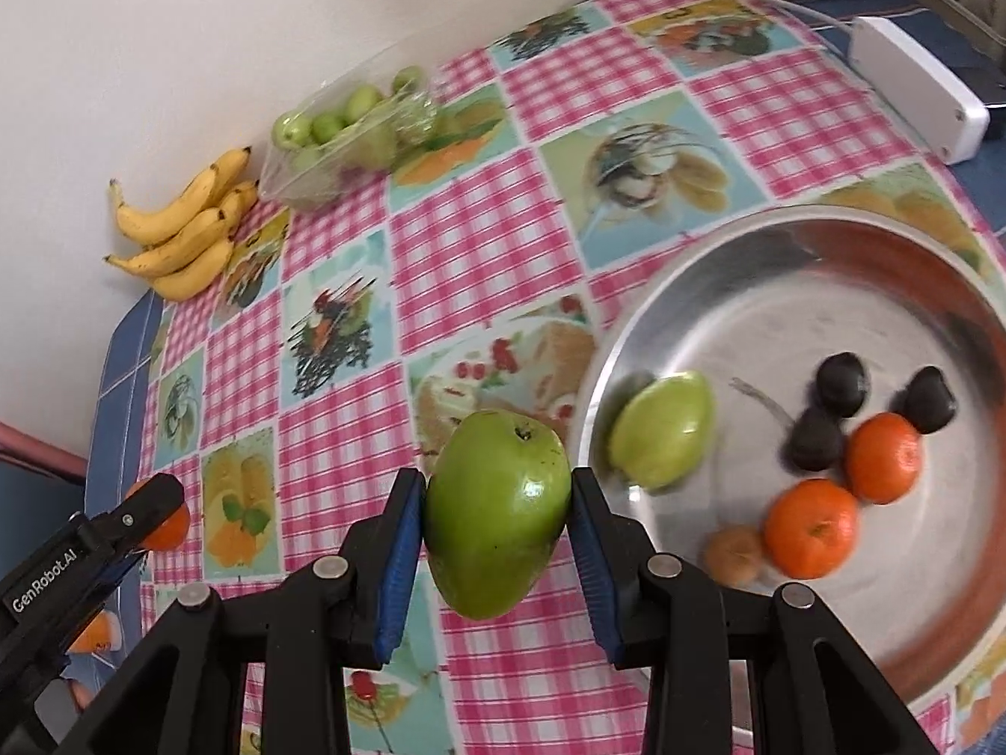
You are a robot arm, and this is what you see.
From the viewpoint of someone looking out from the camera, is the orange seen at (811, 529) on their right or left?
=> Right.
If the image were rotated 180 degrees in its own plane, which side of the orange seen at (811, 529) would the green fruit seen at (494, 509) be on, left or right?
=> Right.
